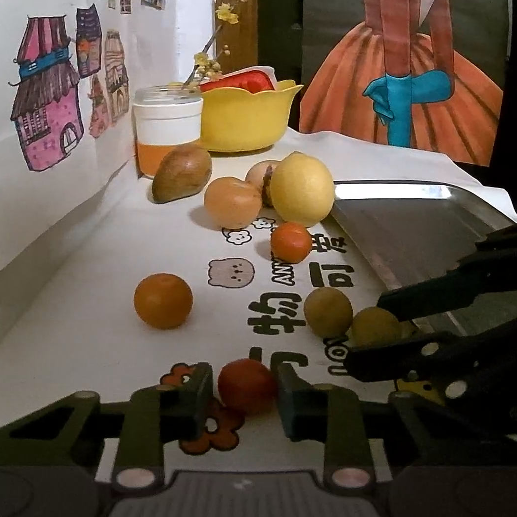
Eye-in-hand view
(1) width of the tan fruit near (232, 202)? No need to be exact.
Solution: A gripper closing on the tan fruit near (232, 202) needs an opening of about 5 centimeters.
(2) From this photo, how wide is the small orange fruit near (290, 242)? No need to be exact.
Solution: The small orange fruit near (290, 242) is approximately 3 centimeters in width.
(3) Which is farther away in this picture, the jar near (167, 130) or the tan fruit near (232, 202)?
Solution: Of the jar near (167, 130) and the tan fruit near (232, 202), the one sitting further away is the jar.
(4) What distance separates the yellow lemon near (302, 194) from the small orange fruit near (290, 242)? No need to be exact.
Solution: The distance separating the yellow lemon near (302, 194) and the small orange fruit near (290, 242) is roughly 6 centimeters.
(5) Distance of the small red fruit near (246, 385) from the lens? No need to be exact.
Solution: The depth of the small red fruit near (246, 385) is 15 centimeters.
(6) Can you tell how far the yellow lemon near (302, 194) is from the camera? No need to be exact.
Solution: The depth of the yellow lemon near (302, 194) is 29 centimeters.
